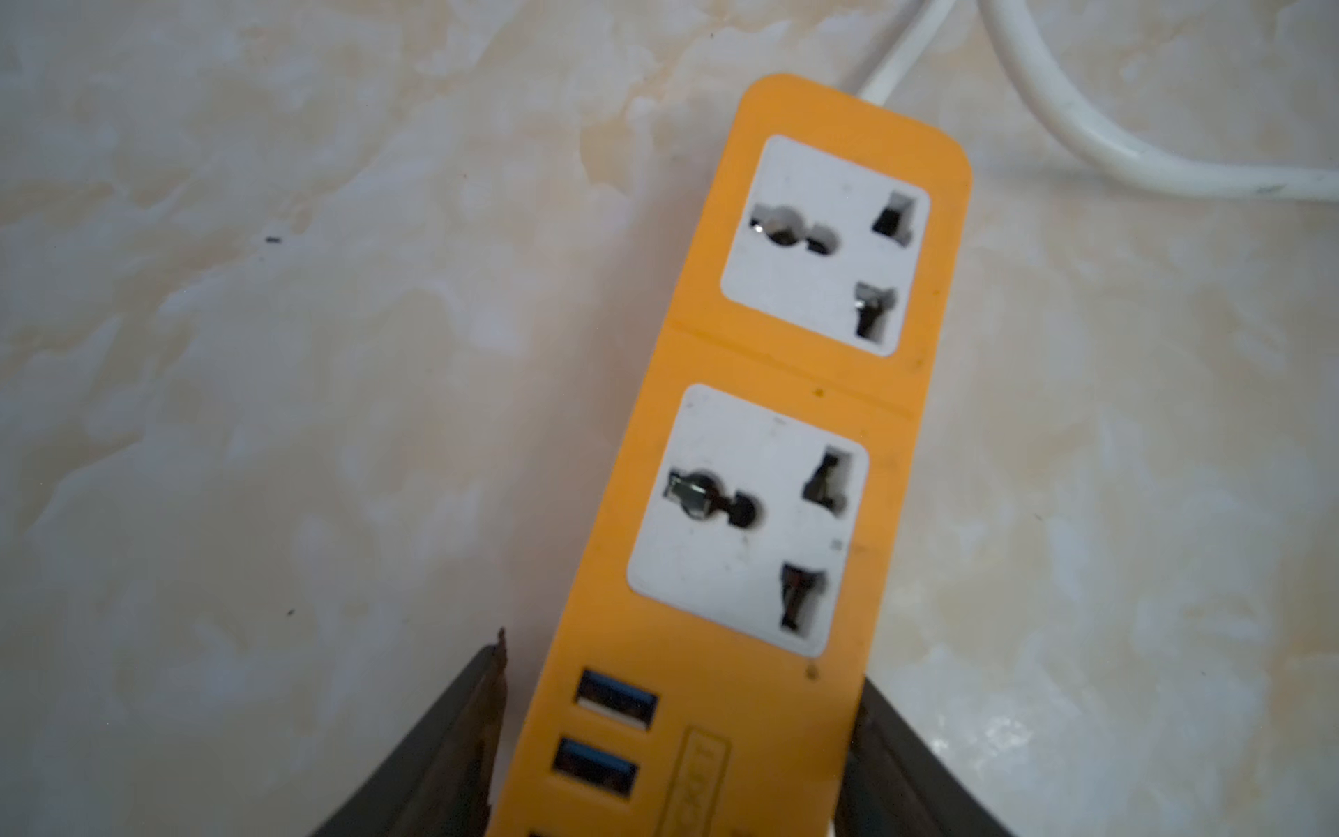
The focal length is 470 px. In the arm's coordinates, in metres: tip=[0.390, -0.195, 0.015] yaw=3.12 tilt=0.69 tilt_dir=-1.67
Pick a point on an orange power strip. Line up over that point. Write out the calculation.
Orange power strip: pixel (760, 435)
Spot straight below the gripper: (663, 673)
Gap right in the picture ≈ 0.013 m
Gap up in the picture ≈ 0.040 m
Picture right, in the arm's axes = (cos(yaw), sin(yaw)) = (cos(3.12), sin(3.12)) = (-1.000, 0.022)
Picture up, in the arm's axes = (-sin(yaw), cos(yaw)) = (-0.022, -1.000)
Move = gap right × picture right + gap up × picture up = 0.013 × (-1.000, 0.022) + 0.040 × (-0.022, -1.000) = (-0.014, -0.040) m
New position = tip + move = (0.390, -0.195) + (-0.014, -0.040) = (0.376, -0.235) m
Distance to move = √((-0.014)² + (-0.040)²) = 0.042 m
Lined up before moving (within 0.02 m)? 0.042 ≥ 0.02, so no
